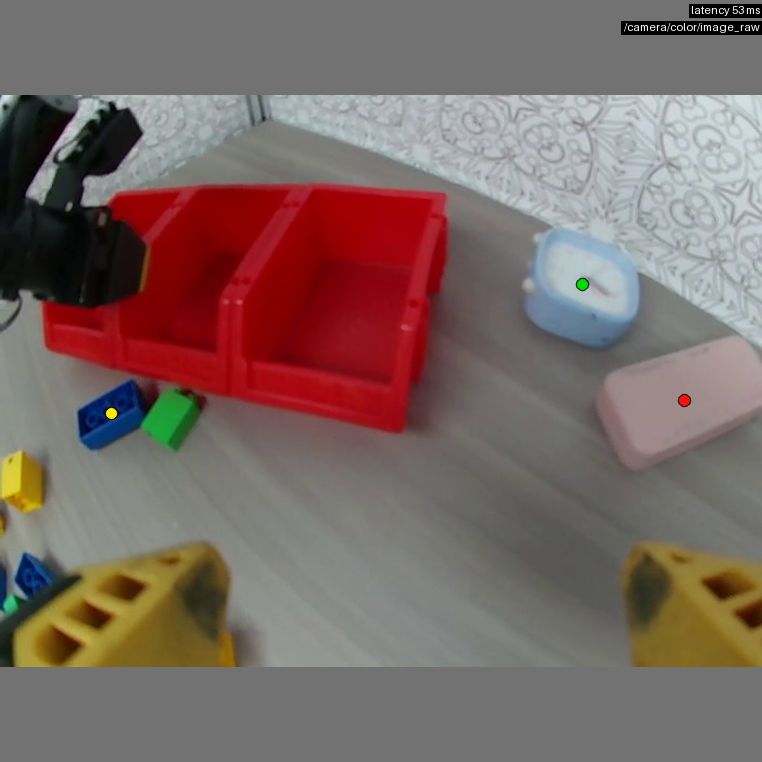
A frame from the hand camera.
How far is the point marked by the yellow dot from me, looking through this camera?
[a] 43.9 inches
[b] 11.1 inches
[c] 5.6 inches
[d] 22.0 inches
[b] 11.1 inches

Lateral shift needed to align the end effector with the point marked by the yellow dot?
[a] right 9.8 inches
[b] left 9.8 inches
[b] left 9.8 inches

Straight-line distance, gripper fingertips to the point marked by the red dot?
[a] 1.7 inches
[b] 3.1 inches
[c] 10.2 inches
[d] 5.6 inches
[c] 10.2 inches

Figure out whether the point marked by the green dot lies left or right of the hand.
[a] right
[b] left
[a] right

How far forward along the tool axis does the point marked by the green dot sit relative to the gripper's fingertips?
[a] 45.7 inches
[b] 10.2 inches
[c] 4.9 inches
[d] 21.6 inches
[b] 10.2 inches

